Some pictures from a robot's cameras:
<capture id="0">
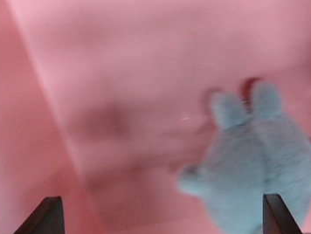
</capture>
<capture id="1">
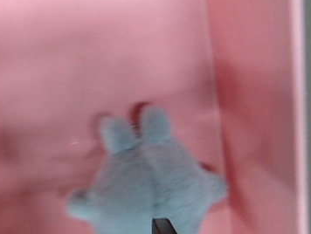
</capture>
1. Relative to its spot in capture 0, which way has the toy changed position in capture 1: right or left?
left
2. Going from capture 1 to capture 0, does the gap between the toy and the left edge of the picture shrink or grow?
grow
